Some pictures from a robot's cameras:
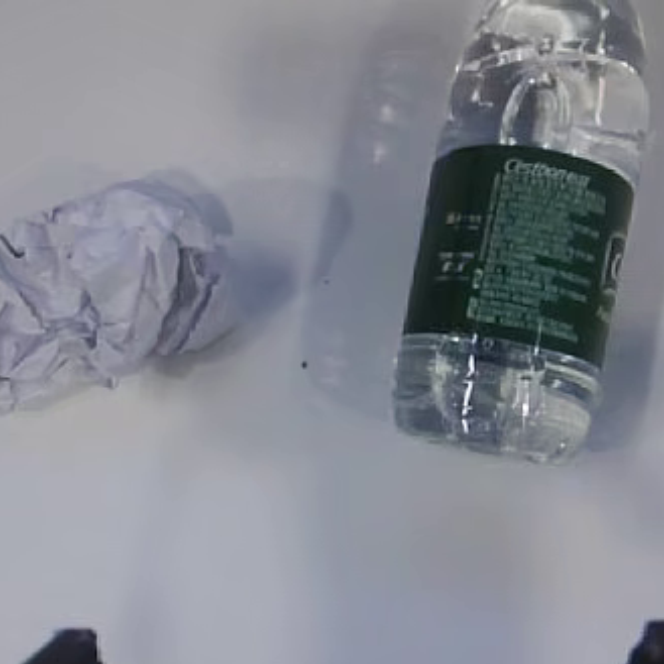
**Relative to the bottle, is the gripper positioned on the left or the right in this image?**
left

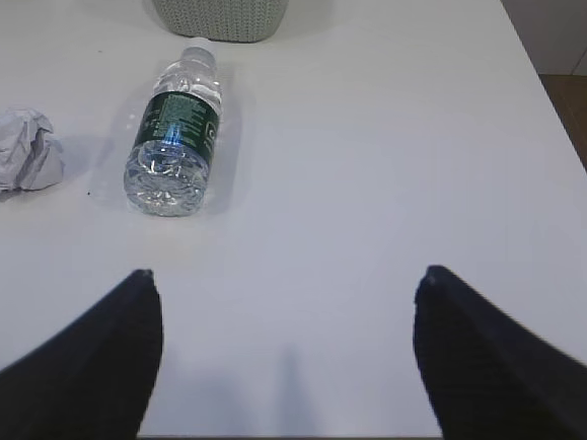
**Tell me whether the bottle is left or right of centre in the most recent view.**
left

